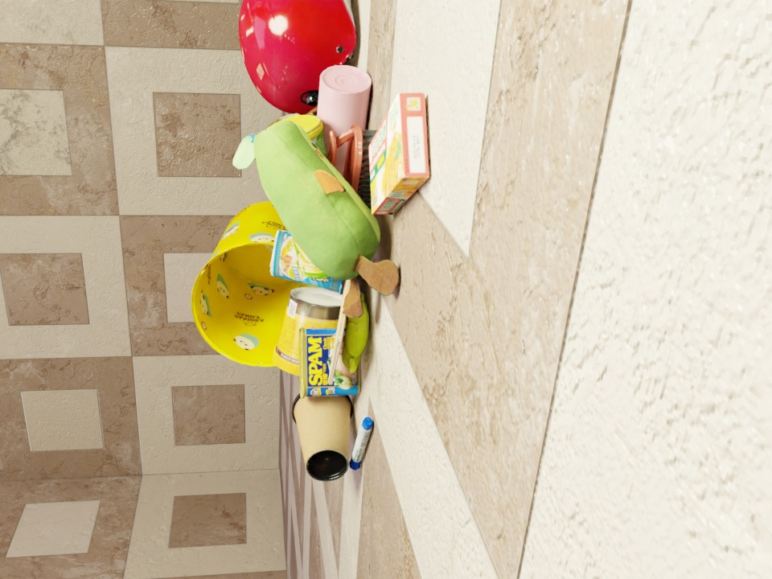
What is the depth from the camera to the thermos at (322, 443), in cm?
107.3
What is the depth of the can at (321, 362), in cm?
106.1
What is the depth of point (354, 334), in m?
0.956
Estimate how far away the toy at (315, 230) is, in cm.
83.0
